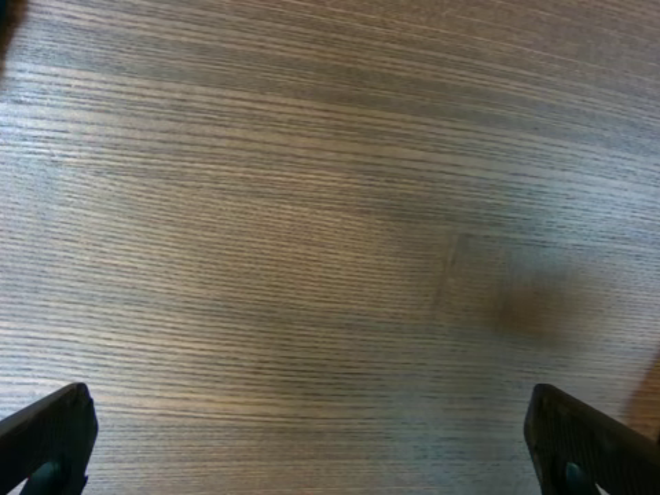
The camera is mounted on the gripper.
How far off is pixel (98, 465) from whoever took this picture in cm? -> Around 18.7 cm
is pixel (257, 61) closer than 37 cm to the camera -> Yes
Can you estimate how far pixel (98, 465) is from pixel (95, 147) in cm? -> Around 13.4 cm
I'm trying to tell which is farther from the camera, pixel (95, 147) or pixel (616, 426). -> Pixel (95, 147)
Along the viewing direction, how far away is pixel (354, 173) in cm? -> Around 18.4 cm
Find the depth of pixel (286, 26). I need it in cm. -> Around 16.5 cm
